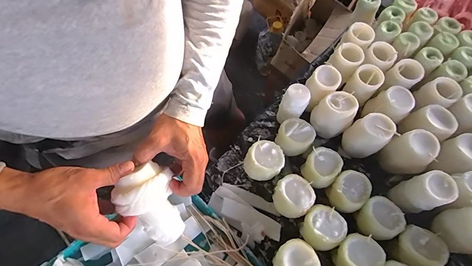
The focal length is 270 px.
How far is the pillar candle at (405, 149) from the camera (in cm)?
54.2
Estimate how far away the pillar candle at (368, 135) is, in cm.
55.4
